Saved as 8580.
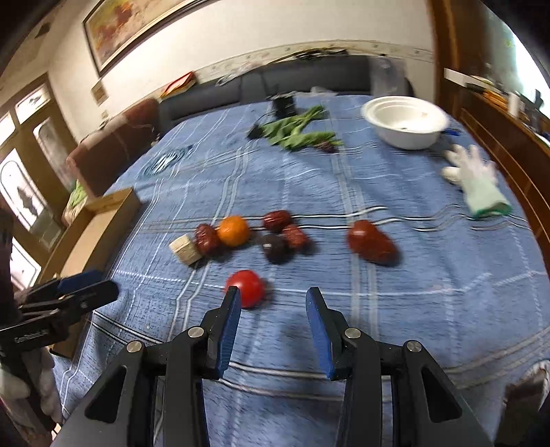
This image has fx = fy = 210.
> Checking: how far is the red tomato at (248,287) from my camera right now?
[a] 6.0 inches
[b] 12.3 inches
a
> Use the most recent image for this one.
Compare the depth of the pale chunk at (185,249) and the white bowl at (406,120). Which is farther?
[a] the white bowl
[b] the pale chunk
a
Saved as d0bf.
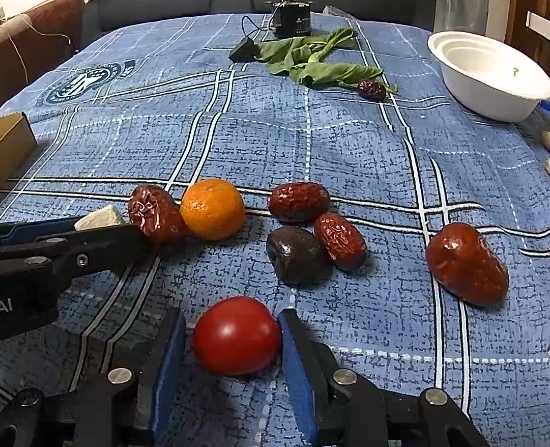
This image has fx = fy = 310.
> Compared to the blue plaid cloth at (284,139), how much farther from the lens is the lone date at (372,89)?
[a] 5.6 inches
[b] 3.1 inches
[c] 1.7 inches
c
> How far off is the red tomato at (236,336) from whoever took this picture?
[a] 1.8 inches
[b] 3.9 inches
b
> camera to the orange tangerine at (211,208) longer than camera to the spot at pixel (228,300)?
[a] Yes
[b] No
a
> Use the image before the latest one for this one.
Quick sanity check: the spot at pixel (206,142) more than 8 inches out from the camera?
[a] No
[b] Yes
b
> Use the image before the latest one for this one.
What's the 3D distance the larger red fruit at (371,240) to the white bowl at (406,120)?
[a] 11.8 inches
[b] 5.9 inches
a
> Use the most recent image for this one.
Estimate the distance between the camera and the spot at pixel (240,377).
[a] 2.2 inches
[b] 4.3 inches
b
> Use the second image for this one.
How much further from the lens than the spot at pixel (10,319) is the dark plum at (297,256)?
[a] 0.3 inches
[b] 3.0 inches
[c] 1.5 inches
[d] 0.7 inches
b
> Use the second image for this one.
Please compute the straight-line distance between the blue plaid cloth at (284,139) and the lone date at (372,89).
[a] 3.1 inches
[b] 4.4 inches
b
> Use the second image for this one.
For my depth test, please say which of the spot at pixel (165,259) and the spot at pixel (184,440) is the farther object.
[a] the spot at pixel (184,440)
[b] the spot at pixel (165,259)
b
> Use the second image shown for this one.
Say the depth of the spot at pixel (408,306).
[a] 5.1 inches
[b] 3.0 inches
a
